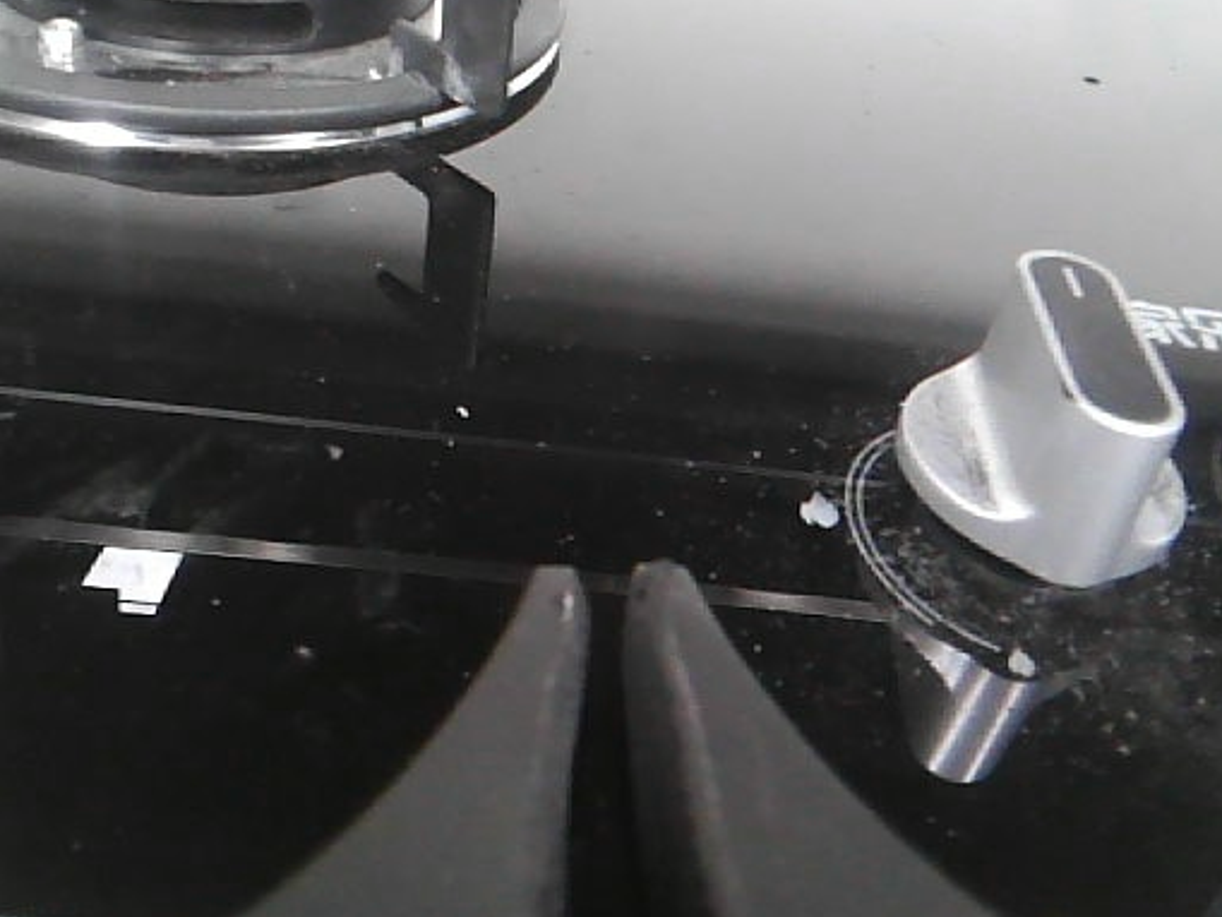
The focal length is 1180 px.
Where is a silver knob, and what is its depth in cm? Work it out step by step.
Location: (1035, 442)
Edges: (980, 544), (1144, 343)
Apparent span = √((1144 − 980)² + (544 − 343)²) = 259 px
Actual span ≈ 3.6 cm
Distance = focal length × actual span / apparent span = 1180 × 3.6 / 259 = 16.4 cm
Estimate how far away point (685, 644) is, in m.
0.090
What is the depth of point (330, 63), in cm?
27.6
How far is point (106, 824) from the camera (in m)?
0.130
